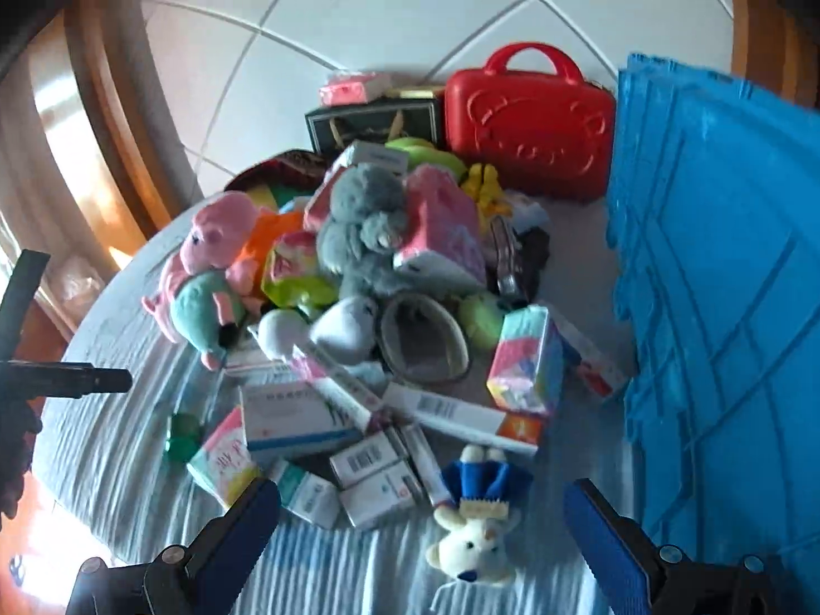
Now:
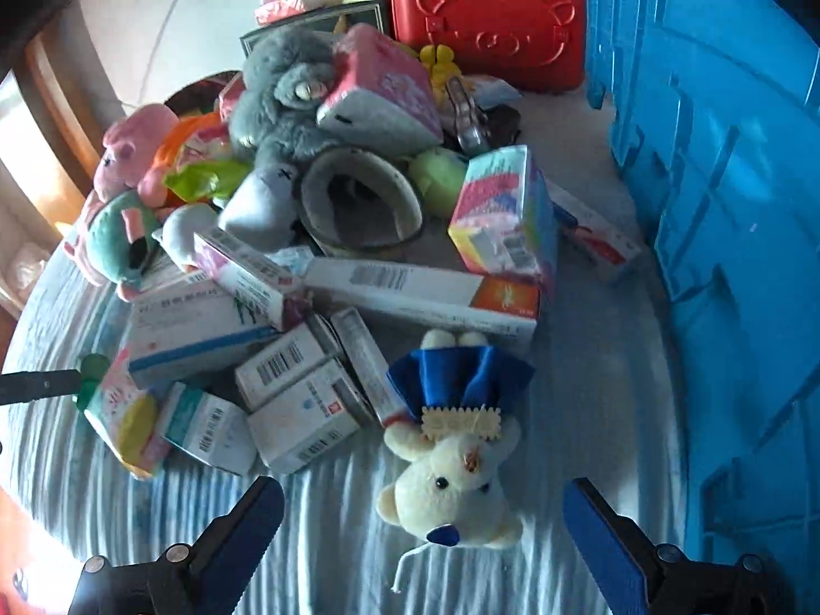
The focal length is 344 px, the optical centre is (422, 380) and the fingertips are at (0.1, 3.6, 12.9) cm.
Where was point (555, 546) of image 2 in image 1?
[537, 590]
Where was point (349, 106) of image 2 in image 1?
[420, 260]
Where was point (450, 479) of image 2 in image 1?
[475, 543]
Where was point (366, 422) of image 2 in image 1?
[420, 502]
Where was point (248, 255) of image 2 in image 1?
[340, 375]
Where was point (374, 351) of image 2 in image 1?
[430, 457]
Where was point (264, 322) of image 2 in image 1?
[350, 425]
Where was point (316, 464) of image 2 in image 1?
[382, 526]
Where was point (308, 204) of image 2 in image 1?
[385, 337]
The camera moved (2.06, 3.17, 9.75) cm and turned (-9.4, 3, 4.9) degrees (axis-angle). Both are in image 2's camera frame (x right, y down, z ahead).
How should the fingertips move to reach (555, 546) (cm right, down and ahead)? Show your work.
In image 1: (537, 590)
Lens distortion: too large to triangulate
Estimated depth ≈ 15.4 cm
Right of the camera ≈ 6.9 cm
Down from the camera ≈ 8.6 cm
From the fingertips = (right, down, depth) - fingertips = (6.9, 8.6, 15.4) - (0.1, 3.6, 12.9) = (6.8, 5.0, 2.5) cm
Between the fingers? no
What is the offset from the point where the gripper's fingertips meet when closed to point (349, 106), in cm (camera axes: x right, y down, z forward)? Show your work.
In image 1: (420, 260)
Lens distortion: too large to triangulate
Estimated depth ≈ 16.9 cm
Right of the camera ≈ -4.8 cm
Down from the camera ≈ -18.1 cm
From the fingertips = (right, down, depth) - fingertips = (-4.8, -18.1, 16.9) - (0.1, 3.6, 12.9) = (-4.9, -21.7, 4.0) cm
Between the fingers? no
